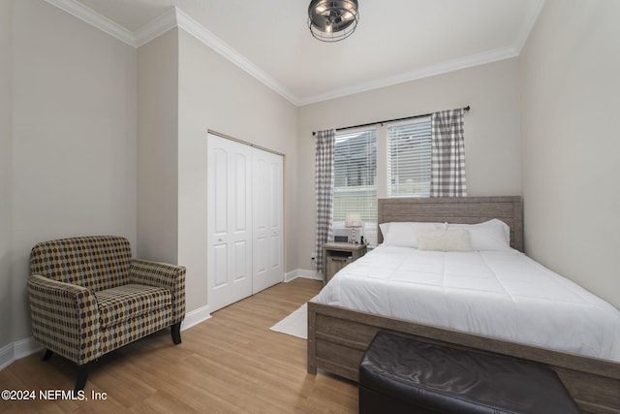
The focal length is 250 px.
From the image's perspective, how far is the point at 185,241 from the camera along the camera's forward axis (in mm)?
2570

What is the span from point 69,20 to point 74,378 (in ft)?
9.84

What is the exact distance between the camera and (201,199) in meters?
2.75

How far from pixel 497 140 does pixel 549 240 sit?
1.43 m

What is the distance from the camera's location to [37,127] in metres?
2.13

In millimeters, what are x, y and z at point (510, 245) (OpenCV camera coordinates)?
(2273, 440, 2895)

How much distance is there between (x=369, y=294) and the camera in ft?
5.47

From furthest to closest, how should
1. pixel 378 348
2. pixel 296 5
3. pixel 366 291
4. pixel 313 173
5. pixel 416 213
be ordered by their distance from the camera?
1. pixel 313 173
2. pixel 416 213
3. pixel 296 5
4. pixel 366 291
5. pixel 378 348

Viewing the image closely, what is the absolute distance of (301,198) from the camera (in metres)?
4.42

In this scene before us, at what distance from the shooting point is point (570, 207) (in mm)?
1875

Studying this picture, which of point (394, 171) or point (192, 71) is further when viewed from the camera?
point (394, 171)

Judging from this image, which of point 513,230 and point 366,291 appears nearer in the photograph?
point 366,291

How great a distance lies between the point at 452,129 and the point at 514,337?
2700mm

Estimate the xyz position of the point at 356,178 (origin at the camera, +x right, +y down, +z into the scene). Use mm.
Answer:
(728, -444, 4027)

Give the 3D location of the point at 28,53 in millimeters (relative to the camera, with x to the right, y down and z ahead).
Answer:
(-2307, -1255, 2088)

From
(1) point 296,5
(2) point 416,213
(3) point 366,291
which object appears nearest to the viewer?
(3) point 366,291

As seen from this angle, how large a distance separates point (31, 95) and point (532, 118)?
4602mm

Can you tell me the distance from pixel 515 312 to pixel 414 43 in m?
2.89

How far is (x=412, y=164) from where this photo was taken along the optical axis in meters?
3.59

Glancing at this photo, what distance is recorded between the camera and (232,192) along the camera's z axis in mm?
3230

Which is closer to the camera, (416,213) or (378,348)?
(378,348)

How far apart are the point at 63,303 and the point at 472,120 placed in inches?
171

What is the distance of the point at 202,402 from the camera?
1567 millimetres
